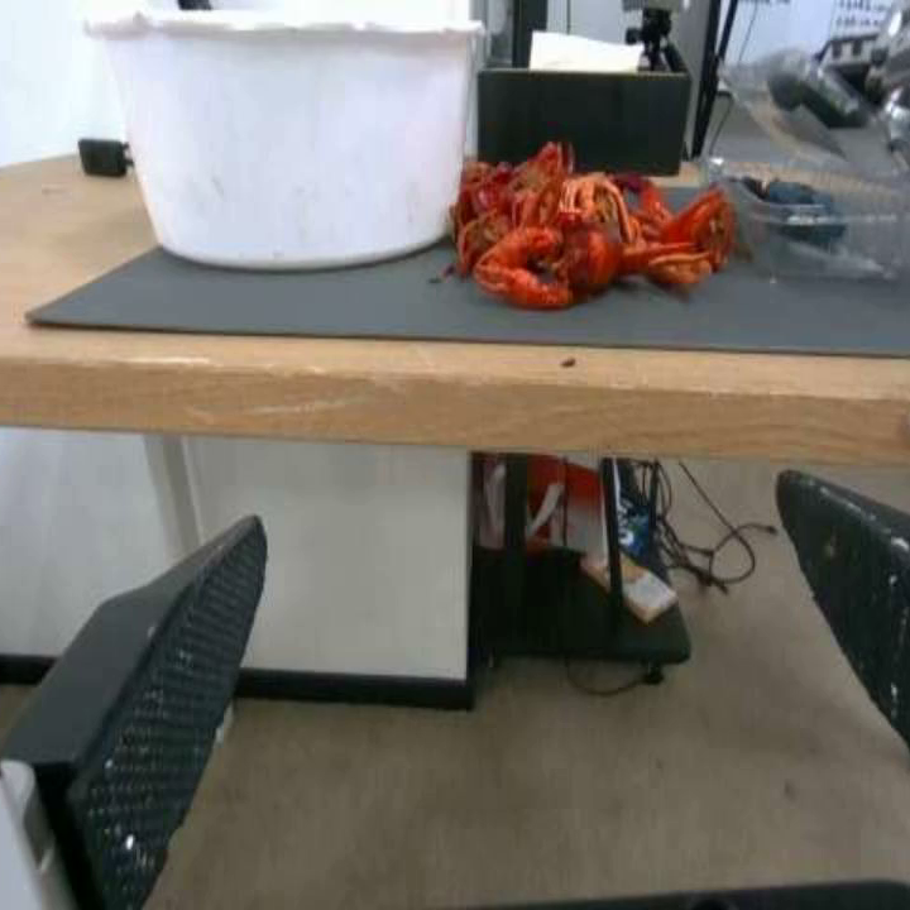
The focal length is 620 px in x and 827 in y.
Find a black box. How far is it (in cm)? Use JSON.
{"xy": [619, 118], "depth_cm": 65.2}
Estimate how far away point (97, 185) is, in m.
0.56
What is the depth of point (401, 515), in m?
1.03
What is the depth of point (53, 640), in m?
1.14
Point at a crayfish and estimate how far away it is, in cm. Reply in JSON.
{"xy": [549, 235], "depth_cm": 27.3}
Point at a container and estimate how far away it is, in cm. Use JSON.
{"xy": [296, 140], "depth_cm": 29.6}
